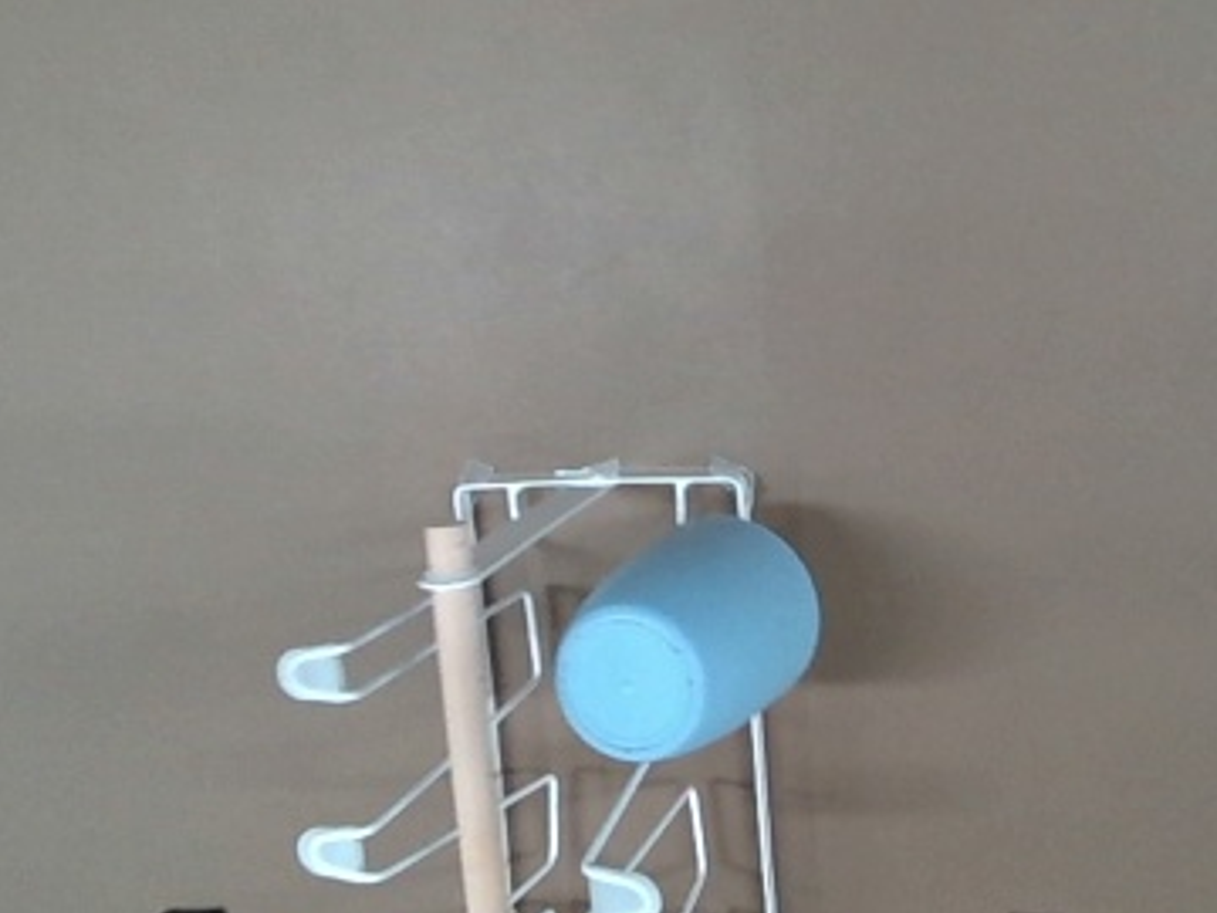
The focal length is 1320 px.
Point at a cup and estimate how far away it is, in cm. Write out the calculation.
Pixel: (681, 640)
Opposite edges: (630, 563), (742, 723)
Span in pixels = √((742 − 630)² + (723 − 563)²) = 195 px
True span ≈ 6.7 cm
Depth = focal length × true span ÷ span in pixels = 1320 × 6.7 ÷ 195 = 45.4 cm
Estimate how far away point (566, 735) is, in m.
0.612
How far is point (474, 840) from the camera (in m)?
0.431
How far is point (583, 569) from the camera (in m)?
0.592
